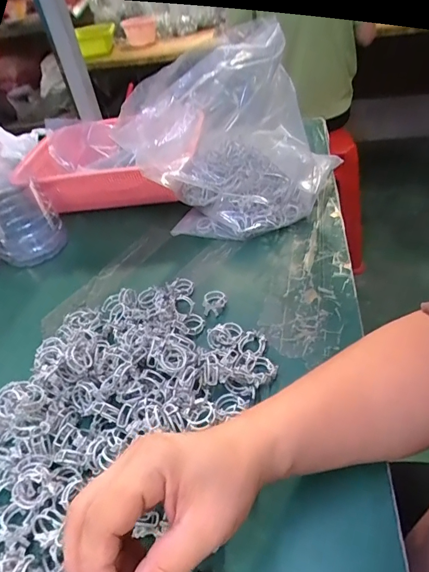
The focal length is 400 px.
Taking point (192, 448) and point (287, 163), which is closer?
point (192, 448)

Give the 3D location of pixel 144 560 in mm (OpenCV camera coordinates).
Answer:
(-34, 136, 197)

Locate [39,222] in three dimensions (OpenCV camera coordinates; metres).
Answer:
(-0.257, -0.094, 0.584)

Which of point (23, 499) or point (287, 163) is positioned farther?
point (287, 163)

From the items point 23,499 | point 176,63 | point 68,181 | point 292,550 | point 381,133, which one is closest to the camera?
point 292,550

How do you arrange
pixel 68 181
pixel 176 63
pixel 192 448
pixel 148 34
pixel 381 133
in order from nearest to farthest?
pixel 192 448, pixel 176 63, pixel 68 181, pixel 148 34, pixel 381 133

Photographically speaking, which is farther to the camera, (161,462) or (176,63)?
(176,63)

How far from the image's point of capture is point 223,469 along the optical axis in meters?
0.22

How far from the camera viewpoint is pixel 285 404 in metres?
0.27

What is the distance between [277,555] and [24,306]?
1.397 feet

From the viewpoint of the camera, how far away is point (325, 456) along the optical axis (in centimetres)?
26.4

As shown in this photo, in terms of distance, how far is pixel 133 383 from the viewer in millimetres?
367

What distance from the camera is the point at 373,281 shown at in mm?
1378

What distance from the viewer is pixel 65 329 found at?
1.367 feet

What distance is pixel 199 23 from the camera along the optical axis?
1371 mm

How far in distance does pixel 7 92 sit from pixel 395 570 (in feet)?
6.58

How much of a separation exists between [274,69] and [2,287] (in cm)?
45.5

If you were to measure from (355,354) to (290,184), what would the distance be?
272 millimetres

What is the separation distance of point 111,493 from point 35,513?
148 mm

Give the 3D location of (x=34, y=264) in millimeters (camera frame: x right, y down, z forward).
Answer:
(-261, -31, 576)

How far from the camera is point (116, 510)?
192 millimetres

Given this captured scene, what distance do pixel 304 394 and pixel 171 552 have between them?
131 mm

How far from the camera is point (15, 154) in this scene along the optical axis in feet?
2.25
